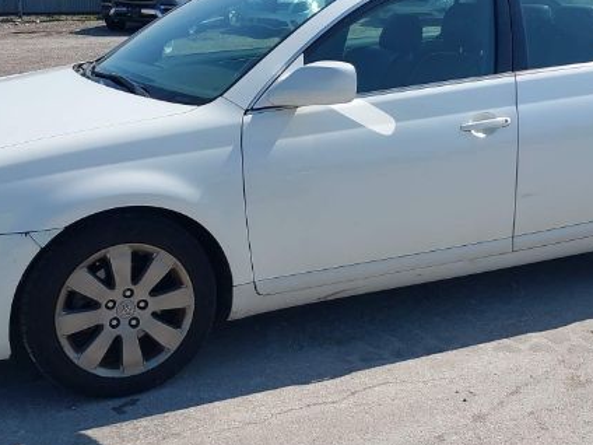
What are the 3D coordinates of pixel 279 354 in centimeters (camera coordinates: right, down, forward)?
(-8, 59, 445)

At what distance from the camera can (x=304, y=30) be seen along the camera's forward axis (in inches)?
169

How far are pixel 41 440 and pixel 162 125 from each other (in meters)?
1.30

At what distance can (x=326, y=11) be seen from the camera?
14.3 ft

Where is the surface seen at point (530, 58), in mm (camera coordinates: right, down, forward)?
(1129, -792, 4699)

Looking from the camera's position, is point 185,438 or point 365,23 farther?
point 365,23

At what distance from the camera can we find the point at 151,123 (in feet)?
13.0

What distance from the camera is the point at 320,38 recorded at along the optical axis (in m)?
4.28

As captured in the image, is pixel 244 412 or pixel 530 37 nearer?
pixel 244 412

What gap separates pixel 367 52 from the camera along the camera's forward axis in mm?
4381

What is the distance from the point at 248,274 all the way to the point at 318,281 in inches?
13.5

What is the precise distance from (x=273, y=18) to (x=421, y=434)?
2012mm

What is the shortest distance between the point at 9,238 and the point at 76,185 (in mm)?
314

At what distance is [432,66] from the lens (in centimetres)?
451

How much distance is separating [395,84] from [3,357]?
203 centimetres

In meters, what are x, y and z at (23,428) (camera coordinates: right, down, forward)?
(-1.04, 0.78, 3.77)

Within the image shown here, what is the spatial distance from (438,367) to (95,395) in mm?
1465

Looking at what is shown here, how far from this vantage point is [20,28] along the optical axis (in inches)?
844

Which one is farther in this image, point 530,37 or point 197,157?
point 530,37

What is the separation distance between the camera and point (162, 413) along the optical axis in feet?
12.8

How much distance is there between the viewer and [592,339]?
4.62m
